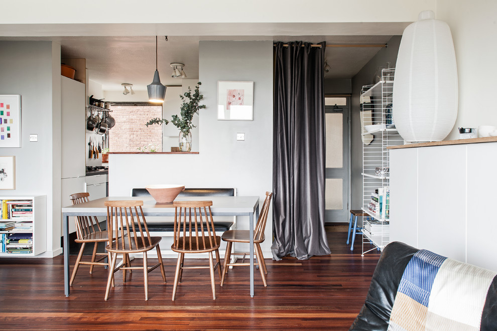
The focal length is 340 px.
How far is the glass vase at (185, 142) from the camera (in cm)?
407.4
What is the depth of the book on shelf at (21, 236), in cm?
391.2
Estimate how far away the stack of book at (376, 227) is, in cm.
371.5
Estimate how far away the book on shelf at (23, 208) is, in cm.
386.1
